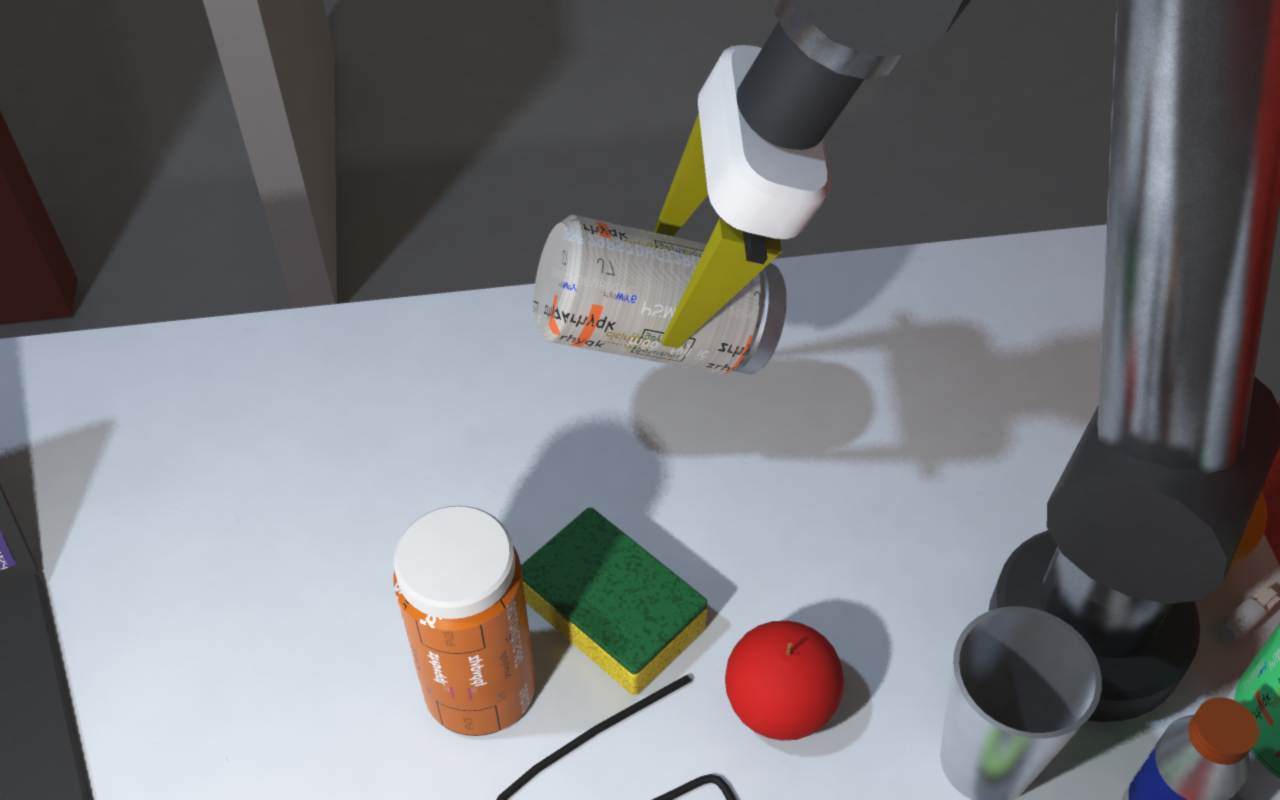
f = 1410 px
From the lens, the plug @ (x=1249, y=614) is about 84.7 cm away.
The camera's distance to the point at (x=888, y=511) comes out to 90.9 cm.
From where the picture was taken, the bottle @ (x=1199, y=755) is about 70.2 cm away.
